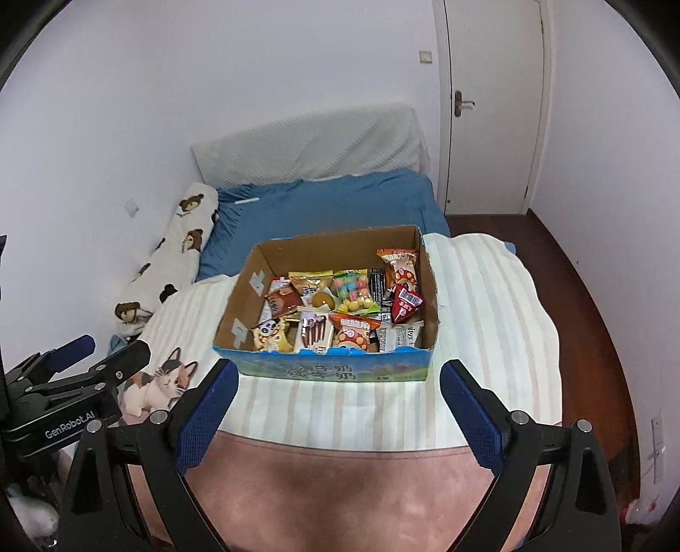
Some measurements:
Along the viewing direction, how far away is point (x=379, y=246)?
491 mm

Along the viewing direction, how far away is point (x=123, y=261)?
979 mm

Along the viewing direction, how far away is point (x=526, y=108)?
1206 mm

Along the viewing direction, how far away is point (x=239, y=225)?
1418 mm

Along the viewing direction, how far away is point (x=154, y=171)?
1159 mm

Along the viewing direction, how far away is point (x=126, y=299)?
889 mm

